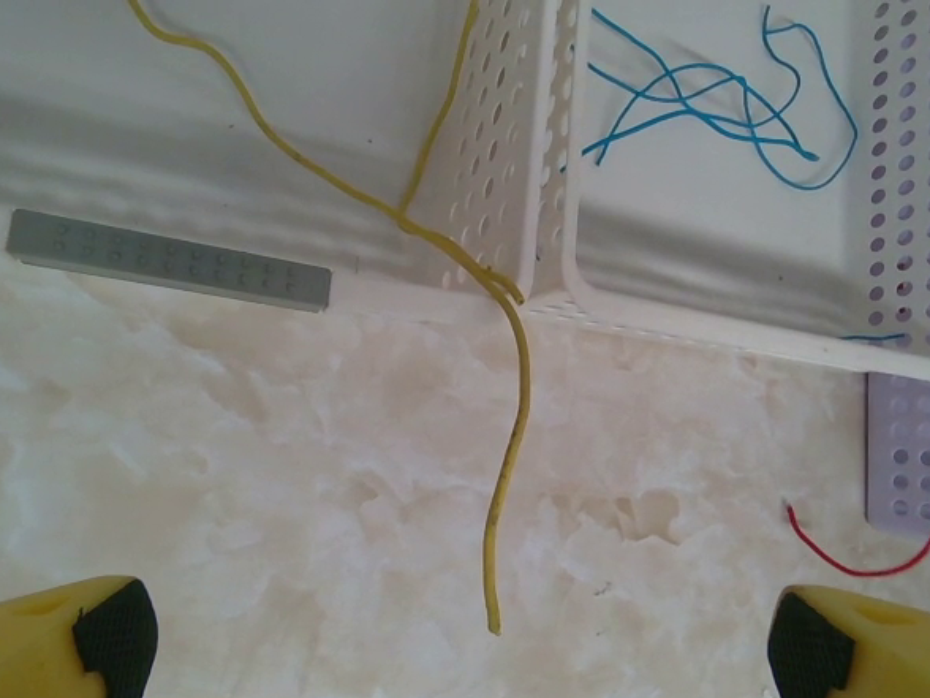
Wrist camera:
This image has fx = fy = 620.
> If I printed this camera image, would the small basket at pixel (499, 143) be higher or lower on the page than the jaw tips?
Higher.
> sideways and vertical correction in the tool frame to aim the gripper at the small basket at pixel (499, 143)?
Right 1.4 cm, up 5.1 cm.
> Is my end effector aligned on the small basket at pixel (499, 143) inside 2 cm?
No.
